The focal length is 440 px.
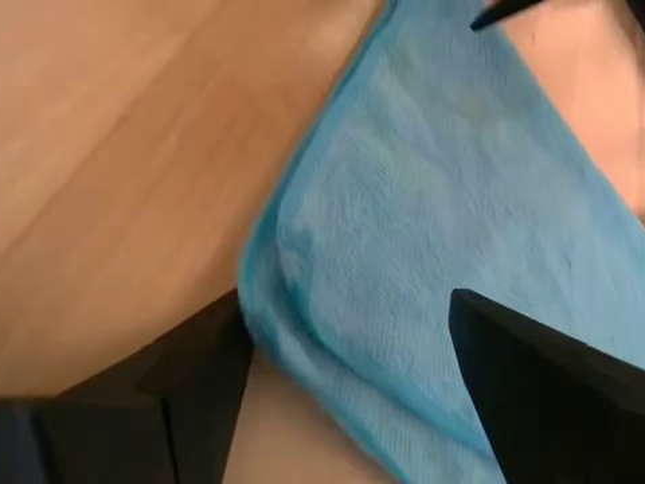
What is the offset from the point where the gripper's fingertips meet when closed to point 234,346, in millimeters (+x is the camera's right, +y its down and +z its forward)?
(-24, 3, -19)

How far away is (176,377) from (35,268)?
0.042 m

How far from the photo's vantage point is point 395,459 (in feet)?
0.417

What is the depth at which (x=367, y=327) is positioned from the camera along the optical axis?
128 millimetres

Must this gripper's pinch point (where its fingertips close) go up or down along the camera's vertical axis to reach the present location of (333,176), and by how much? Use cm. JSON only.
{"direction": "up", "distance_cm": 3.9}

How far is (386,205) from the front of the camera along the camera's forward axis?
5.74 inches

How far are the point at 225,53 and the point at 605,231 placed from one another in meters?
0.239

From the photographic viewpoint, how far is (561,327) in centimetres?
20.4

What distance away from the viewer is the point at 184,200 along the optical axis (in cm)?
10.5

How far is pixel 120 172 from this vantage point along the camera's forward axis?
96mm

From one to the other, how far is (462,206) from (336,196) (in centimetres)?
6.5

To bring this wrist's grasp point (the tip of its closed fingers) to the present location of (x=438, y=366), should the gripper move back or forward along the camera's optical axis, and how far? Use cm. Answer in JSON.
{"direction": "forward", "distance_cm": 3.4}

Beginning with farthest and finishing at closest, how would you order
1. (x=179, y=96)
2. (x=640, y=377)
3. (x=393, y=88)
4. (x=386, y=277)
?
(x=393, y=88)
(x=386, y=277)
(x=179, y=96)
(x=640, y=377)

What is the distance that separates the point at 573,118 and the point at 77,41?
0.909 feet

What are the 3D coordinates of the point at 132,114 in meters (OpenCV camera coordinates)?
(-0.045, -0.030, 0.101)

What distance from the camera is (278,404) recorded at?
0.358 feet

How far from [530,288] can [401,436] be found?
0.331ft

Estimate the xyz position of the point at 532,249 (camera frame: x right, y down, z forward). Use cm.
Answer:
(9.6, 0.3, 20.2)

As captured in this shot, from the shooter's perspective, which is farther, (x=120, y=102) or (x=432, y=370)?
(x=432, y=370)

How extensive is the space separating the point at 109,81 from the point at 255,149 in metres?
0.040

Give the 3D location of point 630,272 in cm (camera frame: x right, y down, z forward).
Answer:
(18.5, 1.8, 26.8)

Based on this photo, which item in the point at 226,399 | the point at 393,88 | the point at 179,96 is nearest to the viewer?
the point at 226,399

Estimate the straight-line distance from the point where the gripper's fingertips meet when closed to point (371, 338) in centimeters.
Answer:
2.3

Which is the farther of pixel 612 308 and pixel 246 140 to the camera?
pixel 612 308

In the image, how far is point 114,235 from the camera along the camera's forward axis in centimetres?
9.3

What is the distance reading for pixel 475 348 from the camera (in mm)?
83

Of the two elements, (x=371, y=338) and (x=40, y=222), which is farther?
(x=371, y=338)
